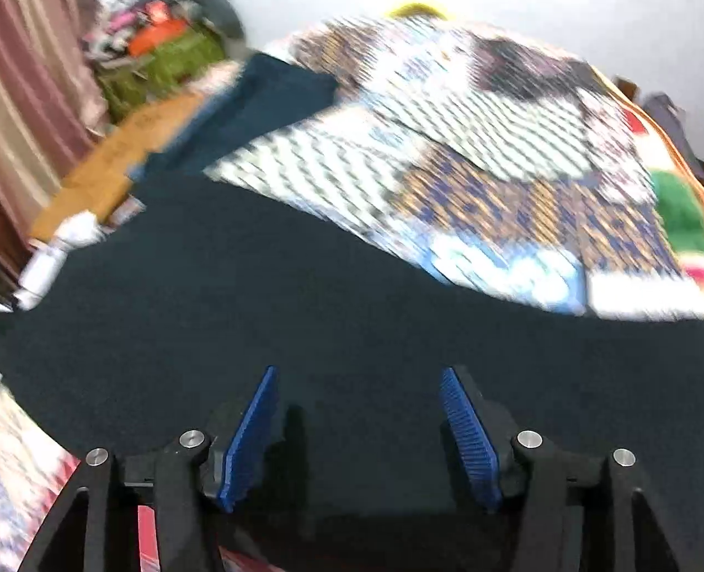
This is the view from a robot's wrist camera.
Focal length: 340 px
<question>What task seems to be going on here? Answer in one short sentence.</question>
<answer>The gripper seems to be handling or folding a dark garment.</answer>
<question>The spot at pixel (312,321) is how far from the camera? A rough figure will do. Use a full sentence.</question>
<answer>In this image, the depth of the spot at pixel (312,321) is roughly 19 cm.</answer>
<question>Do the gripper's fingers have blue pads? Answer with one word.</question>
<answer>Yes</answer>
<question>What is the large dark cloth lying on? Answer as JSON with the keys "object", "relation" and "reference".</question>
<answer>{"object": "dark cloth", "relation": "on", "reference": "patchwork-patterned cover"}</answer>
